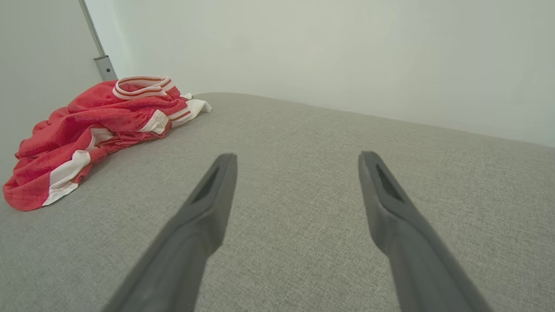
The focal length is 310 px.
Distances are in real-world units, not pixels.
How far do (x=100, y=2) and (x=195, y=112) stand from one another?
786 mm

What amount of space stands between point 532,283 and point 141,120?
1.454ft

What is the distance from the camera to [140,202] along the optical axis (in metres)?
0.33

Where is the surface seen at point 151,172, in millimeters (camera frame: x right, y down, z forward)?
(-146, 19, 373)

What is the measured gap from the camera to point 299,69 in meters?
0.67

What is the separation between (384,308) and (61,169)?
1.254 feet

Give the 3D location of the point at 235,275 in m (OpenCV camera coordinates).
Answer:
(-0.030, 0.088, 0.229)

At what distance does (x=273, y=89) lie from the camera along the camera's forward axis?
74.8 centimetres

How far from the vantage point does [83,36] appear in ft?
3.17

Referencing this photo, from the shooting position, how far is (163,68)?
1.01 m

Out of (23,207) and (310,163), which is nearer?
(310,163)

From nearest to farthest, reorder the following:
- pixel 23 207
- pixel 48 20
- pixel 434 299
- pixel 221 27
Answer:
pixel 434 299
pixel 23 207
pixel 221 27
pixel 48 20

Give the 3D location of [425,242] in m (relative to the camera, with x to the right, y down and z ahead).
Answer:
(0.037, 0.021, 0.072)

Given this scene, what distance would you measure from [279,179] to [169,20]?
764 mm

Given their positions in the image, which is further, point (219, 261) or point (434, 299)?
point (219, 261)

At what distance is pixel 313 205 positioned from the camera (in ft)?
0.89

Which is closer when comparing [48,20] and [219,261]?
[219,261]

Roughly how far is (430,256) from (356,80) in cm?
56.7

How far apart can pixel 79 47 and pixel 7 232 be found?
2.634ft

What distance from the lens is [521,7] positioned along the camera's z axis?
38.0 cm

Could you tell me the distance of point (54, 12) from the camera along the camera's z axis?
0.89 m

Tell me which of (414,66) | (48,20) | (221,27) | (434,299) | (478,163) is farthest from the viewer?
(48,20)

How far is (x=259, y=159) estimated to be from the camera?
35.2 centimetres
